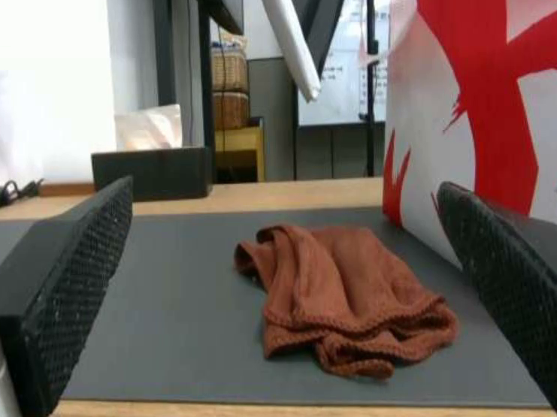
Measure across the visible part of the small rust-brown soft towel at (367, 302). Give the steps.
Physical size ≈ 12.0 cm
Opposite edges: (267, 300), (446, 305)
Size in pixels = √((446 - 267)² + (305 - 300)²) = 179 px
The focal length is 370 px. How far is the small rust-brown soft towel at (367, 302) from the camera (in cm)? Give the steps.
Depth = focal length × physical size / size in pixels = 370 × 12.0 / 179 = 24.8 cm
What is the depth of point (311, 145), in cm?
270.9
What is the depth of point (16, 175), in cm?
93.8
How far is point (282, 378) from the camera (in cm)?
21.7
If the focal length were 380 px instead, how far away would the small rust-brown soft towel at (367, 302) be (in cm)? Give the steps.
Depth = focal length × physical size / size in pixels = 380 × 12.0 / 179 = 25.5 cm
